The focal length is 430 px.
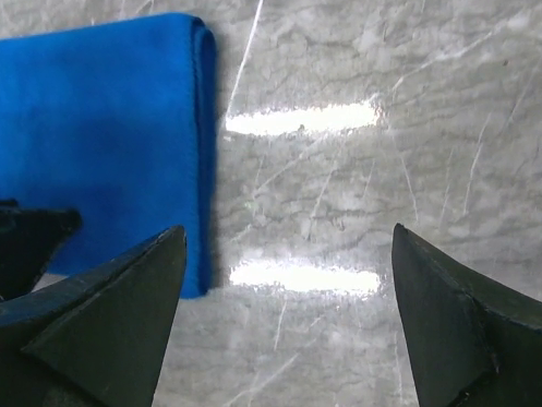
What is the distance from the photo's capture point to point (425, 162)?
0.692 feet

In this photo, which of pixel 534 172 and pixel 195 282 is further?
pixel 195 282

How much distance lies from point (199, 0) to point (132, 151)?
0.104 meters

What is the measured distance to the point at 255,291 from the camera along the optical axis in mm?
263

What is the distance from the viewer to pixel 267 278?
259 millimetres

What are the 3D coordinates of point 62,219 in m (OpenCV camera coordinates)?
(-0.139, 0.011, 0.297)

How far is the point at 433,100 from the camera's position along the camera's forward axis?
0.207 meters

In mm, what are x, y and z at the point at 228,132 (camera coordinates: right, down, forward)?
(-26, -43, 262)

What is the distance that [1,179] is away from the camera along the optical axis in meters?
0.343

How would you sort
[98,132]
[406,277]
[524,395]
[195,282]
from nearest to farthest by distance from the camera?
[524,395] < [406,277] < [195,282] < [98,132]

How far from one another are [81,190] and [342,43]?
20.3 centimetres

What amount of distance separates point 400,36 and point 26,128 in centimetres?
27.3

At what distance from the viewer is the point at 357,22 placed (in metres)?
0.220

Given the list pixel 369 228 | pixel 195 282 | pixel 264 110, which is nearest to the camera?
pixel 369 228

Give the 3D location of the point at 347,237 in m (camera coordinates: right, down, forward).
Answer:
(0.042, 0.018, 0.233)

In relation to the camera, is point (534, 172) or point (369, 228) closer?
point (534, 172)

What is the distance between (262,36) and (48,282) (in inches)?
9.69

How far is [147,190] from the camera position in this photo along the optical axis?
0.923ft

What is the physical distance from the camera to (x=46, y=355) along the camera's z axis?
2.92 inches

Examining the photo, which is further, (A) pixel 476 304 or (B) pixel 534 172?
(B) pixel 534 172

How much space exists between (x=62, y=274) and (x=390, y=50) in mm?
272

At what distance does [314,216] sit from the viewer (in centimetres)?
24.1

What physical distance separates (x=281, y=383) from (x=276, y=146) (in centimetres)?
14.1
